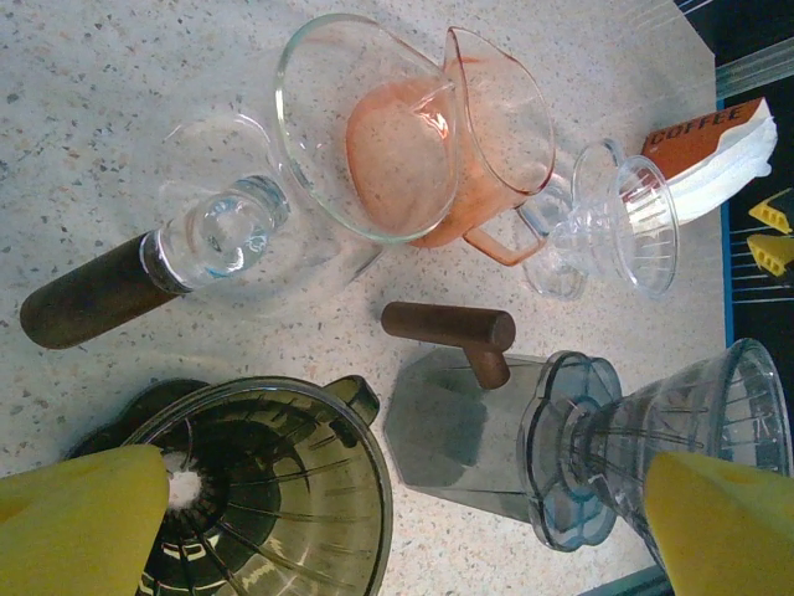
Operator: The dark olive dripper at (267, 484) — how far ahead of the fingertips along the approach axis, in cm? Roughly is fine. Answer in JSON.
Robot: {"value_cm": 8}
Operator: Give me the in-plane correction for aiming the gripper at the dark olive dripper at (267, 484). Give it in cm. Roughly is fine. Answer in JSON. Positive means right and up.
Robot: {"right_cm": -6, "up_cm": -9}
